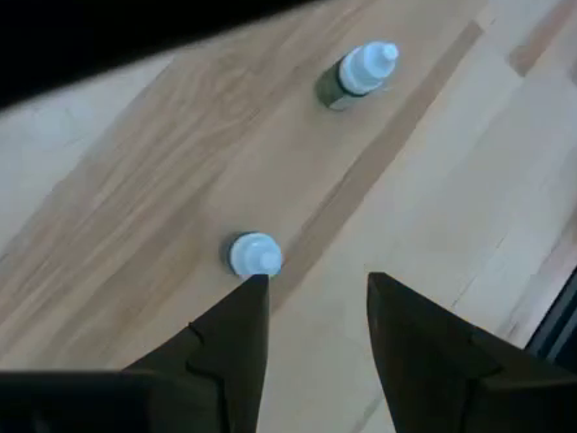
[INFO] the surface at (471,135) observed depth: 221 millimeters.
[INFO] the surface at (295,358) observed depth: 191 millimeters.
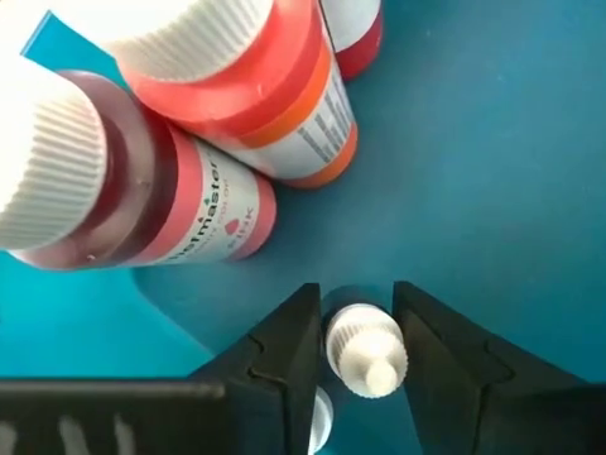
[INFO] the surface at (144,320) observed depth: 144 millimeters.
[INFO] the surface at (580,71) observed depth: 122 millimeters.
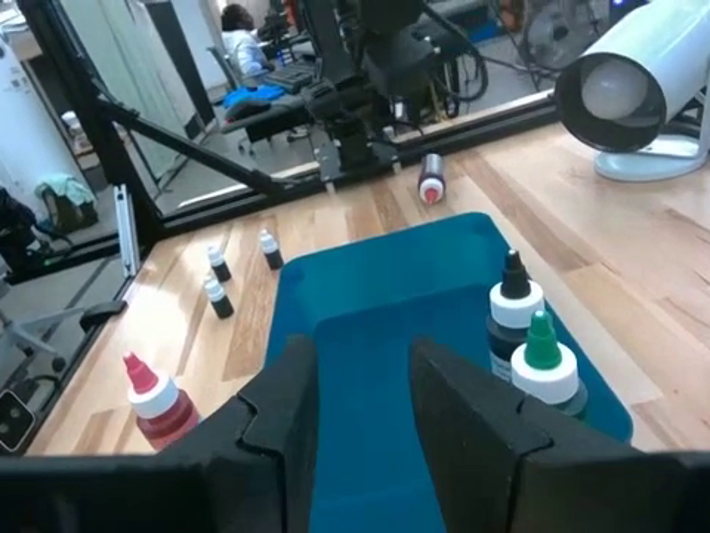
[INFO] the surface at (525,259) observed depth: 467 millimeters.
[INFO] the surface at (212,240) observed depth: 730 millimeters.
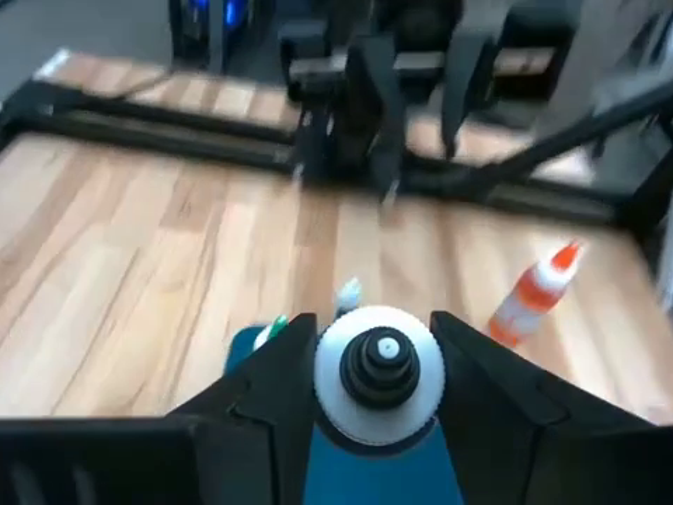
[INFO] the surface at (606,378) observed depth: 416 millimeters.
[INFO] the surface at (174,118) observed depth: 536 millimeters.
